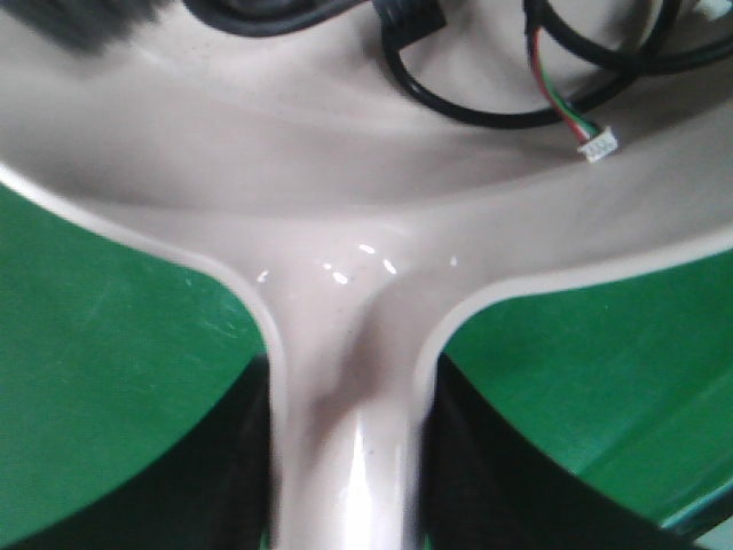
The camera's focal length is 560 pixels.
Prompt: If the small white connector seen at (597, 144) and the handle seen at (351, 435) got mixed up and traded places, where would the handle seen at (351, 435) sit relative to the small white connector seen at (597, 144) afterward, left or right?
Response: Right.

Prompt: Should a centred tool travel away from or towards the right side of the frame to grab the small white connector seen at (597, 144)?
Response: Towards.

